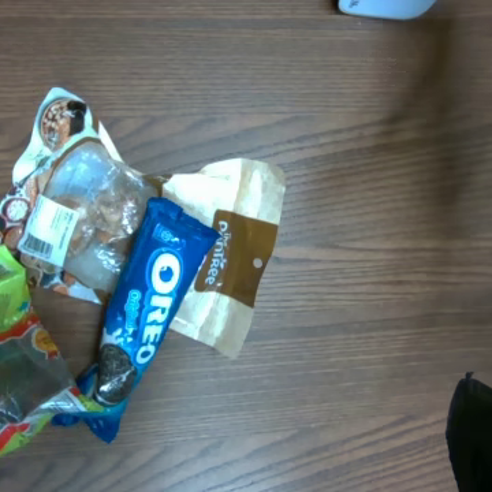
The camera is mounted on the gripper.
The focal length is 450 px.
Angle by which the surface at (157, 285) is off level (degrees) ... 13
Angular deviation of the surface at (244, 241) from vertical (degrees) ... 74
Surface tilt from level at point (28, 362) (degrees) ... 57
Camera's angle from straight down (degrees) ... 14
